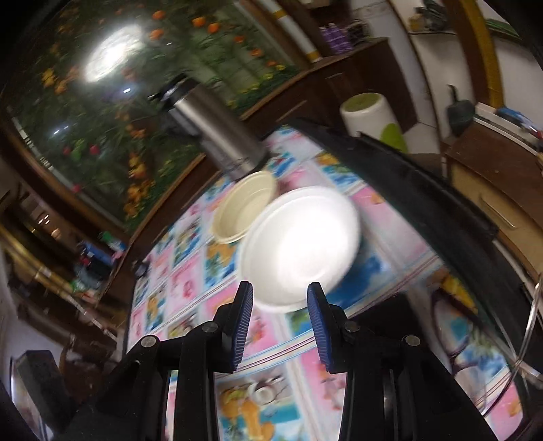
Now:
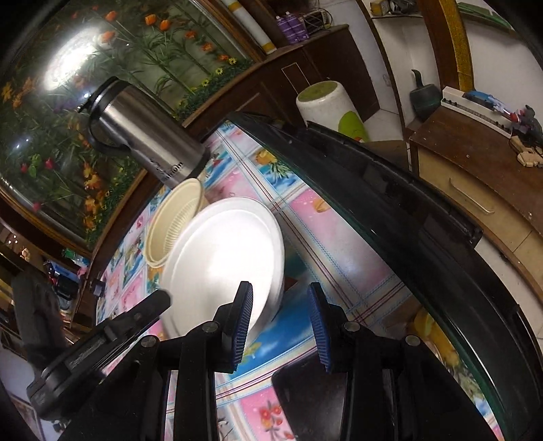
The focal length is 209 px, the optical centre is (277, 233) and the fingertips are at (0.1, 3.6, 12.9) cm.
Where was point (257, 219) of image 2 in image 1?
[334, 203]
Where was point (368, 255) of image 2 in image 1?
[413, 236]
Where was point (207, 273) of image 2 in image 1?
[278, 250]
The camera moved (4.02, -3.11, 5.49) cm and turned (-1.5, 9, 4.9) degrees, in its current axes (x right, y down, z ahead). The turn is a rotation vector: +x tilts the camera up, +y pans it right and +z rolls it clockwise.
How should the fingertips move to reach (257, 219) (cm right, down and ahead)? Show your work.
Match in image 1: (334, 203)
Lens distortion: too large to triangulate
Depth by eye: about 17.2 cm
Right of the camera = (x - centre x) * depth / focal length = (257 - 277) * 17.2 / 209 = -1.6 cm
Down from the camera = (y - centre y) * depth / focal length = (219 - 233) * 17.2 / 209 = -1.2 cm
Offset = (right, down, depth) - fingertips = (-1.6, -1.2, 17.2) - (0.1, 3.6, 12.9) = (-1.7, -4.8, 4.3) cm
Between the fingers? no
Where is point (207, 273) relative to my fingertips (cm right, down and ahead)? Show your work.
Match in image 1: (278, 250)
Lens distortion: too large to triangulate
Depth by eye: about 20.0 cm
Right of the camera: about -7.0 cm
Down from the camera: about 4.0 cm
Offset = (right, down, depth) - fingertips = (-7.0, 4.0, 20.0) - (0.1, 3.6, 12.9) = (-7.1, 0.4, 7.1) cm
Between the fingers? no
